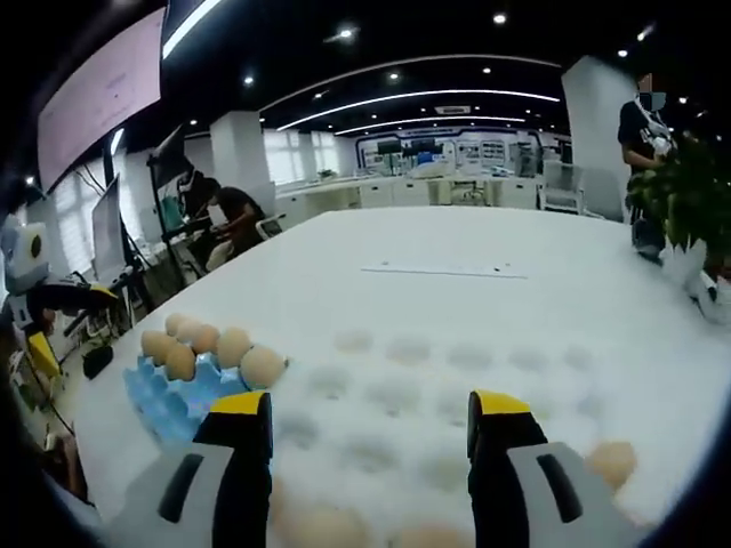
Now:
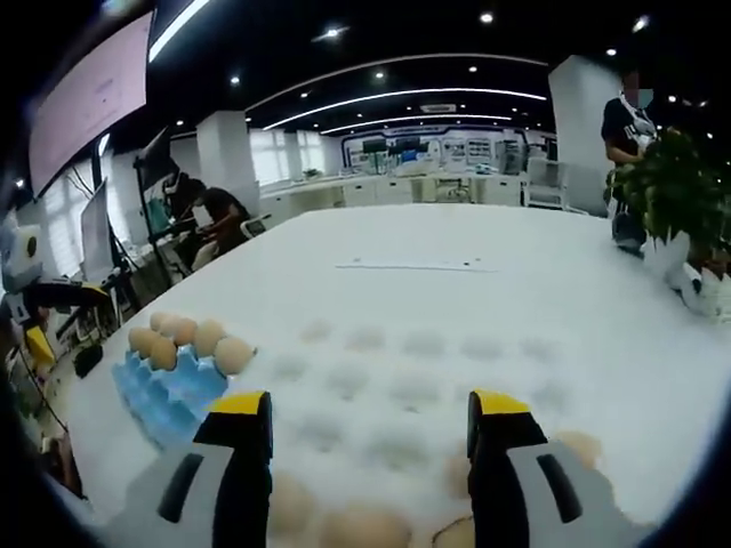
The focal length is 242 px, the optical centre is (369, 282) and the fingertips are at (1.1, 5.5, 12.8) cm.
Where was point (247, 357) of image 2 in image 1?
[278, 370]
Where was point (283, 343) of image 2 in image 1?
[311, 352]
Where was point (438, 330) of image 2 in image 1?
[470, 338]
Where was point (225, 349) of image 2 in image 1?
[253, 361]
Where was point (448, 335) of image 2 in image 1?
[481, 343]
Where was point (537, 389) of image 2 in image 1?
[575, 400]
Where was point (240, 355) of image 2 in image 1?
[270, 367]
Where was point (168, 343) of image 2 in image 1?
[186, 350]
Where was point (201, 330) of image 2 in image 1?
[224, 339]
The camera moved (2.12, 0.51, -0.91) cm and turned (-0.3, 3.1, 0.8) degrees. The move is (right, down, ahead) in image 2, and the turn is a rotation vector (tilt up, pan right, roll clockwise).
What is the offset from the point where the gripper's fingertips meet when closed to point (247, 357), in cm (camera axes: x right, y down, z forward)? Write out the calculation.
Same point in image 1: (278, 370)
Lens distortion: too large to triangulate
Depth ≈ 19.3 cm
Right of the camera ≈ -11.2 cm
Down from the camera ≈ 6.9 cm
Offset = (right, down, depth) - fingertips = (-11.2, 6.9, 19.3) - (1.1, 5.5, 12.8) = (-12.3, 1.4, 6.5) cm
Between the fingers? no
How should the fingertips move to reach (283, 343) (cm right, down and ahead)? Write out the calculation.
Same point in image 1: (311, 352)
Lens distortion: too large to triangulate
Depth ≈ 22.3 cm
Right of the camera ≈ -8.5 cm
Down from the camera ≈ 6.0 cm
Offset = (right, down, depth) - fingertips = (-8.5, 6.0, 22.3) - (1.1, 5.5, 12.8) = (-9.6, 0.5, 9.5) cm
Between the fingers? no
